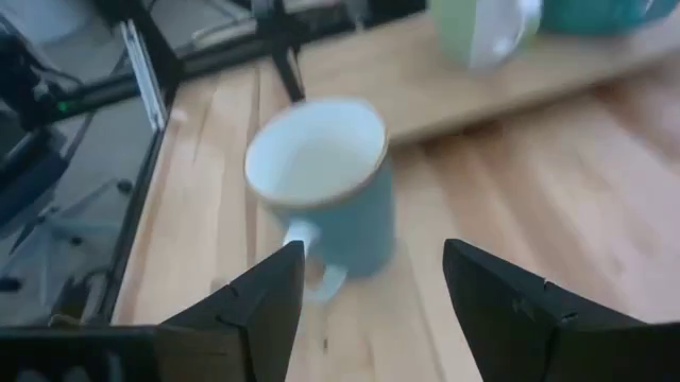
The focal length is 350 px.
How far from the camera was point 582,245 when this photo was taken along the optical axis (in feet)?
0.84

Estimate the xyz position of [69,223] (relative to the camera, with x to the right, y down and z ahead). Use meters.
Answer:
(-1.220, 0.135, 1.532)

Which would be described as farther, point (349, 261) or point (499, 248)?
point (499, 248)

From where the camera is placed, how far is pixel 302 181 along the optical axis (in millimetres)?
198

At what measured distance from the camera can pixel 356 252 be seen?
23.6cm

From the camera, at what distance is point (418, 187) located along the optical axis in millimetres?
323

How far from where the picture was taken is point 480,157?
1.075 feet

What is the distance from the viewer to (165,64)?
1.754 ft

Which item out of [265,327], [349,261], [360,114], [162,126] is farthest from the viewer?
[162,126]

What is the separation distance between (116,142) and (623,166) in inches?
94.72

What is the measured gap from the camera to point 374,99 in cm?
34.7

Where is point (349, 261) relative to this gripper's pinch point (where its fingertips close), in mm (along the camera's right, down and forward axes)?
(-5, 30, 136)

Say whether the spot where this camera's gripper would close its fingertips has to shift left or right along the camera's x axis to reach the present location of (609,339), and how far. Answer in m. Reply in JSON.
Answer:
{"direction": "right", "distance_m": 0.027}

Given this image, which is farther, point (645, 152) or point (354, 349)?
point (645, 152)

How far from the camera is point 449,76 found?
343mm

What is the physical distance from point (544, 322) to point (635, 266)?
24.9 centimetres

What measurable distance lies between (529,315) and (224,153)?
0.41 meters

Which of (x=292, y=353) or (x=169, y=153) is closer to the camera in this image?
(x=292, y=353)

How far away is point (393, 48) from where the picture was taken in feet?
1.31

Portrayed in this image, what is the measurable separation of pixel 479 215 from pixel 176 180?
0.34m

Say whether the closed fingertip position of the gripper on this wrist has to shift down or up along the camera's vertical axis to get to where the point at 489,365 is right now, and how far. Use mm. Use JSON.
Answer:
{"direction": "down", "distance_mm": 22}

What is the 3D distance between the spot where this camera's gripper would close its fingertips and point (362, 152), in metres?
0.10

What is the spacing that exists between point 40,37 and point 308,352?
4423 mm

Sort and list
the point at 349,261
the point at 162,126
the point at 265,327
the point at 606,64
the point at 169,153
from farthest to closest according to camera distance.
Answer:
the point at 162,126, the point at 169,153, the point at 606,64, the point at 349,261, the point at 265,327

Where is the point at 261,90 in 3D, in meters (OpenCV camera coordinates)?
(-0.113, -0.146, 0.489)

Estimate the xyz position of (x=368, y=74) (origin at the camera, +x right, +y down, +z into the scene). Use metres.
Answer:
(0.029, -0.130, 0.376)

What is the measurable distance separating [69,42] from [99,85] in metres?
3.76
